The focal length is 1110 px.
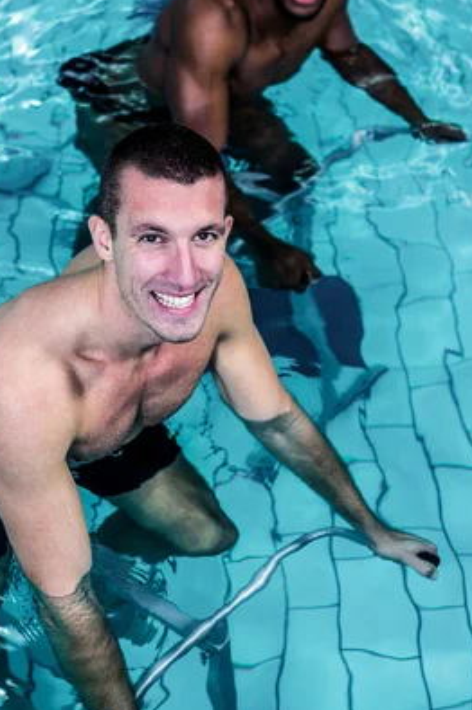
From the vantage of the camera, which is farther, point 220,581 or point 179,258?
point 220,581

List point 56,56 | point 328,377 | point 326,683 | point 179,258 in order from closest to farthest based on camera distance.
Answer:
point 179,258 → point 326,683 → point 328,377 → point 56,56

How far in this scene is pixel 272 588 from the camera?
10.4 feet

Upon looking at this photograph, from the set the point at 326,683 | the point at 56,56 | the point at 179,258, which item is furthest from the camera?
the point at 56,56

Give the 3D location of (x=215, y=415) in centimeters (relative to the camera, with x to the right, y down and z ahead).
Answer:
(-7, 19, 352)

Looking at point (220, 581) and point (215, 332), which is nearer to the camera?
point (215, 332)

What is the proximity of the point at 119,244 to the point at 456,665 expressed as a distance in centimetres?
156

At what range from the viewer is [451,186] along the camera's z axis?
14.6ft

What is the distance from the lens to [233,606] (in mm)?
2499

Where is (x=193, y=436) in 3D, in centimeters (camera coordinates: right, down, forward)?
(-13, 26, 346)

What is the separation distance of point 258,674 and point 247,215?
1.42 meters

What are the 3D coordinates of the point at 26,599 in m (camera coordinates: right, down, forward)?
(-0.55, 0.64, 2.87)

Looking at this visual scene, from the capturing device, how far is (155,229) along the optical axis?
2.19 metres

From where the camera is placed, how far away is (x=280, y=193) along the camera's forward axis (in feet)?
13.8

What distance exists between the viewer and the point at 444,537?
331cm

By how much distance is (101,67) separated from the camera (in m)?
4.09

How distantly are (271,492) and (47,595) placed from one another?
1245 mm

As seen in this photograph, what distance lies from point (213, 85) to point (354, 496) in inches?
60.8

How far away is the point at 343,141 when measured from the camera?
462 centimetres

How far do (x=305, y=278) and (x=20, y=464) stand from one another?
4.92ft

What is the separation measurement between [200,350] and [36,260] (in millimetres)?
1595

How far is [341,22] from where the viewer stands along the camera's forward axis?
4.21 m

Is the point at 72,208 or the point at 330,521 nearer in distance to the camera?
the point at 330,521
